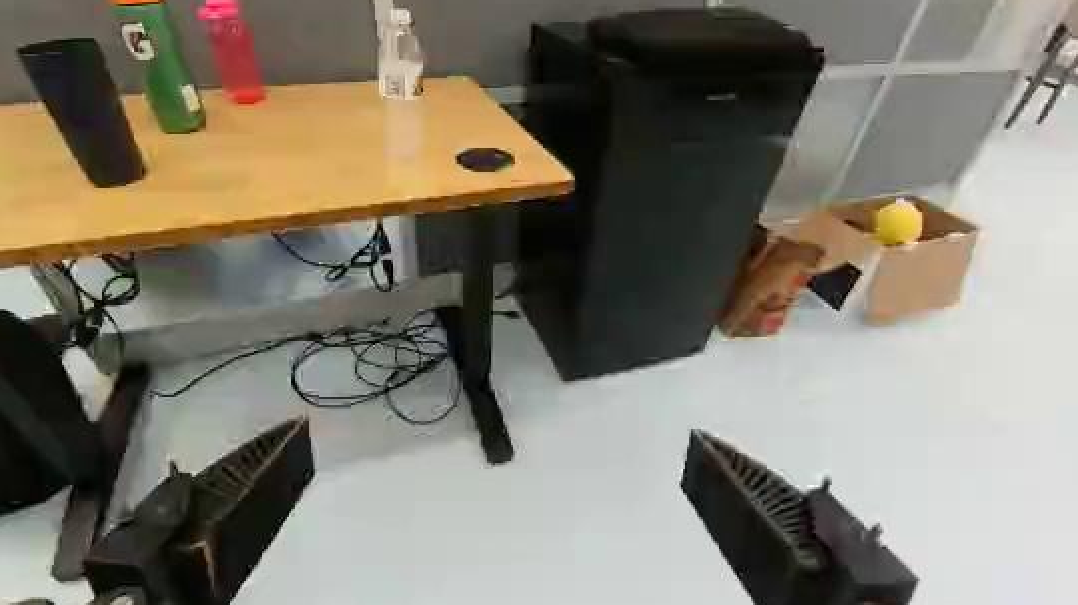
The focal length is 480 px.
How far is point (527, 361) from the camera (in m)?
1.41
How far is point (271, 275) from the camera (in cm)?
137.3
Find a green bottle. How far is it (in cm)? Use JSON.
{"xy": [151, 39], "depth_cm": 71.6}
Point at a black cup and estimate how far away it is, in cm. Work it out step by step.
Location: (67, 69)
Edge pixels: (55, 123), (116, 99)
Size in pixels = √((116 − 55)² + (123 − 99)²) = 66 px
Real size ≈ 7.9 cm
Distance = focal length × real size / size in pixels = 480 × 7.9 / 66 = 57.5 cm
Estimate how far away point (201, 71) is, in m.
1.00
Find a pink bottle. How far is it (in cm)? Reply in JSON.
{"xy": [227, 29], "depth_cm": 84.9}
